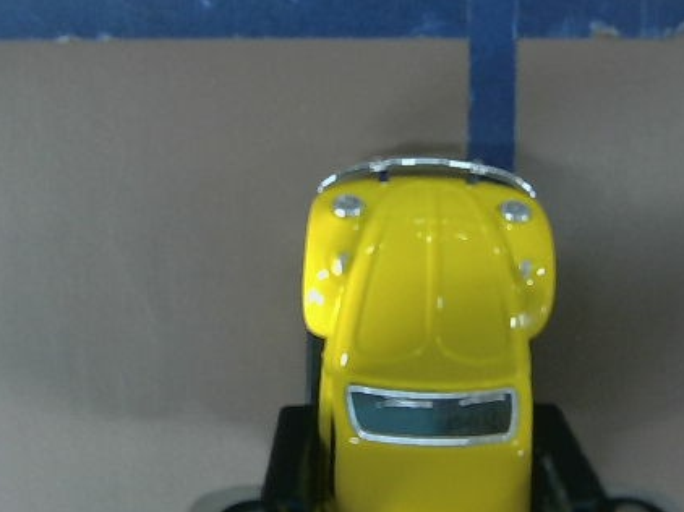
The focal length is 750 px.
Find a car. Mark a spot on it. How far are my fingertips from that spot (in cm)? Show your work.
Where the fingertips would meet: at (417, 450), depth ≈ 16.0 cm
Car: at (431, 276), depth ≈ 13.2 cm
Ahead = object depth - fingertip depth = 13.2 - 16.0 = -2.8 cm
Right of the fingertips ≈ 0.0 cm
Down from the fingertips ≈ -4.1 cm
Straight-line distance = √(ahead² + right² + down²) = √((-2.8)² + 0.0² + (-4.1)²) = 5.0 cm
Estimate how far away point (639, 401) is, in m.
0.167
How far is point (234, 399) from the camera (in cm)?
16.6
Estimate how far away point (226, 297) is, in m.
0.162
